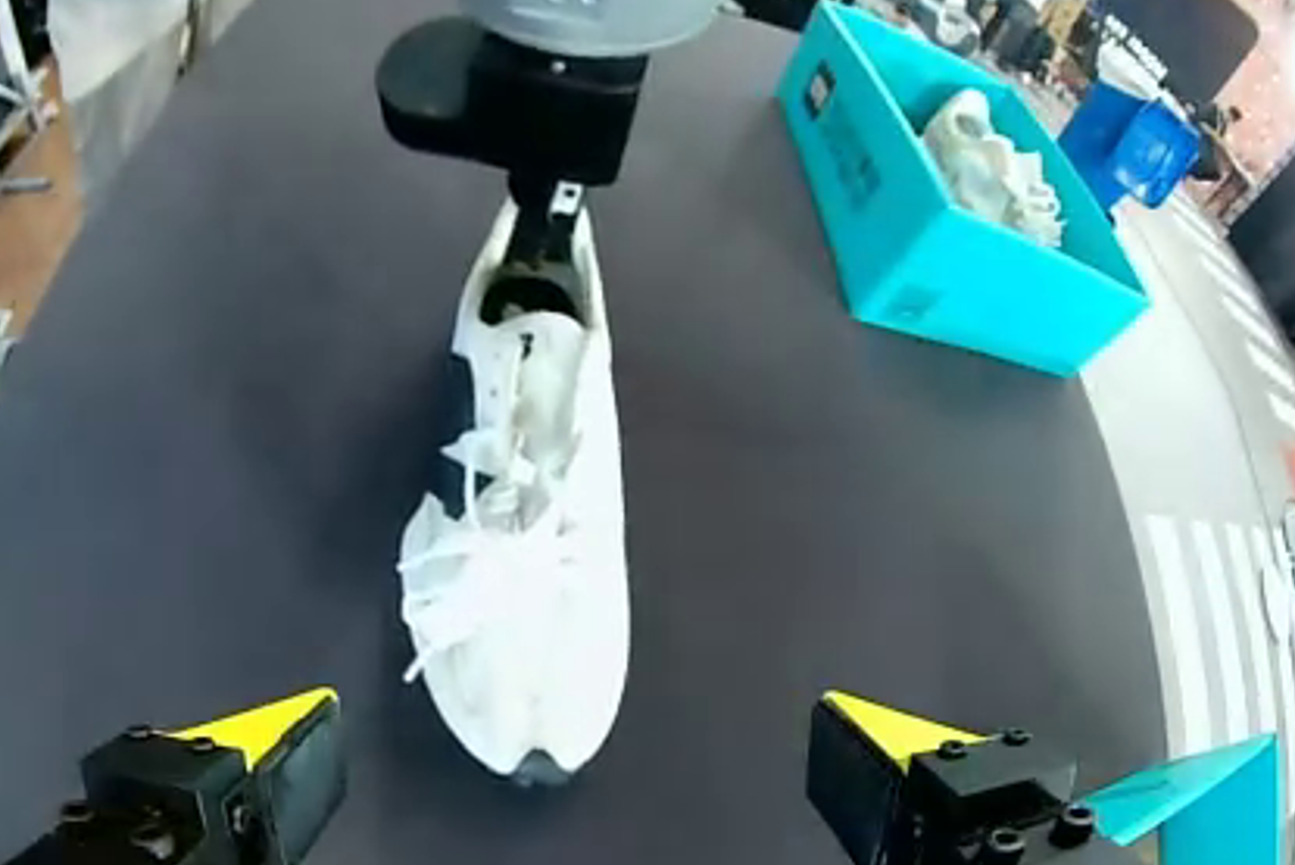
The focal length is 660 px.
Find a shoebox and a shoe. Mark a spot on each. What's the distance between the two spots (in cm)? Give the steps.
Shoebox: pixel (934, 273), depth ≈ 44.2 cm
Shoe: pixel (513, 554), depth ≈ 26.5 cm
Difference across the image ≈ 35.4 cm
Depth difference = 44.2 - 26.5 = 17.7 cm
Straight-line distance = √(difference across the image² + depth difference²) = √(35.4² + 17.7²) = 39.6 cm
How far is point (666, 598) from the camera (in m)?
0.366
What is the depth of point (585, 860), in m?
0.292
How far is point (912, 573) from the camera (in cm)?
40.8
